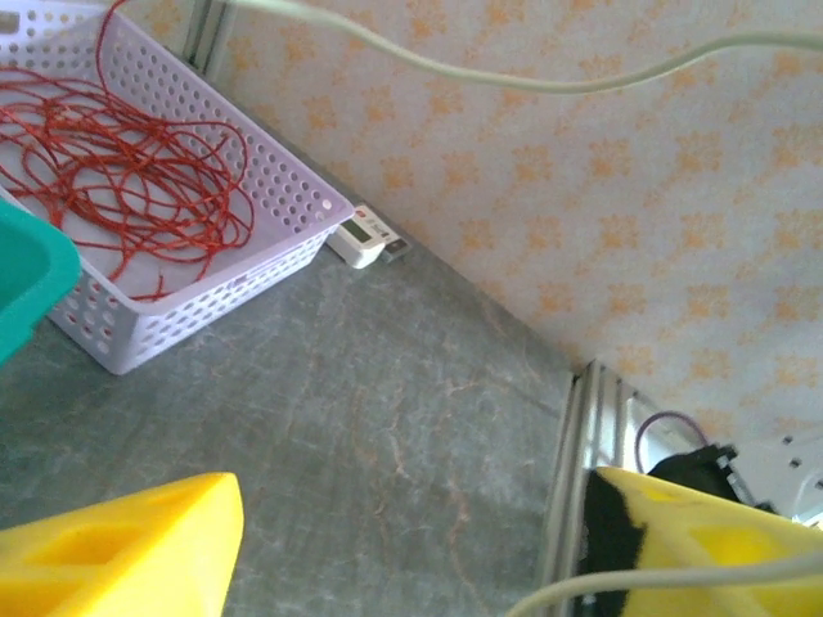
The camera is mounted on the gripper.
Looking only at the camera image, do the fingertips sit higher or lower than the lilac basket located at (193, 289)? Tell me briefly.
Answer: In the camera image, the fingertips appear lower than the lilac basket located at (193, 289).
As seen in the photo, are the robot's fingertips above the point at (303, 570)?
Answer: Yes.
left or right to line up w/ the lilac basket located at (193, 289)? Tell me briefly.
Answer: Looks like left.
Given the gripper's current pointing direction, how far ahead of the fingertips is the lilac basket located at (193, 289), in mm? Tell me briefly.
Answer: Estimated 219 mm.
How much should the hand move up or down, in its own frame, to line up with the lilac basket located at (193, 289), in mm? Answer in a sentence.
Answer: Move the gripper 55 mm down.
